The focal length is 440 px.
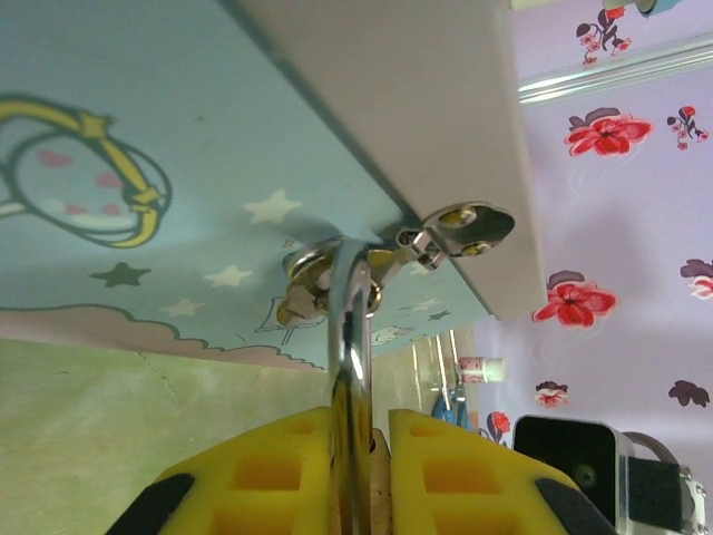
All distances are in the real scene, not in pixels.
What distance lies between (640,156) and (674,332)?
0.269 meters

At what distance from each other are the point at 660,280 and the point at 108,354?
2.299 feet

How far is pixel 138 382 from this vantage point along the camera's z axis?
0.402 feet

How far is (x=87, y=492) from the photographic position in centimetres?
10.6

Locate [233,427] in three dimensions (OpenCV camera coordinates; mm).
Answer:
(-44, 57, 156)

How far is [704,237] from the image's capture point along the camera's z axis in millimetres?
603

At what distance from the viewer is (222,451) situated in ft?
0.231

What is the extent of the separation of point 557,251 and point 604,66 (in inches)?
12.14

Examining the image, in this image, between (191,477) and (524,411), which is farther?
(524,411)

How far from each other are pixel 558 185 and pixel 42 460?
2.440 feet

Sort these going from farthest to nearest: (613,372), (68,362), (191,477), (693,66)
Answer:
(693,66)
(613,372)
(68,362)
(191,477)

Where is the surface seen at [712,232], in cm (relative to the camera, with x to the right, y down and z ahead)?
(49.4, -4.8, 60.1)

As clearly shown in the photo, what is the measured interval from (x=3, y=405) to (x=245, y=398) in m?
0.081

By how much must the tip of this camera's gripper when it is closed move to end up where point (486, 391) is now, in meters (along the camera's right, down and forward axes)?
(0.196, 0.160, 0.569)

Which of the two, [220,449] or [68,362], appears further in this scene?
[68,362]

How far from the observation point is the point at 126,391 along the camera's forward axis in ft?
0.389

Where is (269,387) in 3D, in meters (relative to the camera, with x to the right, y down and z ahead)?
(-0.035, 0.049, 0.177)

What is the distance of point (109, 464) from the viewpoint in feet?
0.367

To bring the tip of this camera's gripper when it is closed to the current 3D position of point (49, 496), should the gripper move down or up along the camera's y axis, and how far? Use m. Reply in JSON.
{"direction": "down", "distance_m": 0.022}

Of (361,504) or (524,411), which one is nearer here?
(361,504)

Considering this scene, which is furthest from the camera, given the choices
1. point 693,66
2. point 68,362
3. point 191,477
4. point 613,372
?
point 693,66

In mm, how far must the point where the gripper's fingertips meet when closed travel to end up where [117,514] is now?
74

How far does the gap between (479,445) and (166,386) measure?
9.8cm

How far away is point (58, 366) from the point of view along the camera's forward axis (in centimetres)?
10.3

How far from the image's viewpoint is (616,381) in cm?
60.2

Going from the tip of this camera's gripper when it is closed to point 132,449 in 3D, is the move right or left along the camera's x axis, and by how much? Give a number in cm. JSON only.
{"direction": "left", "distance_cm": 6.2}

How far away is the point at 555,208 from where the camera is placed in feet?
2.281
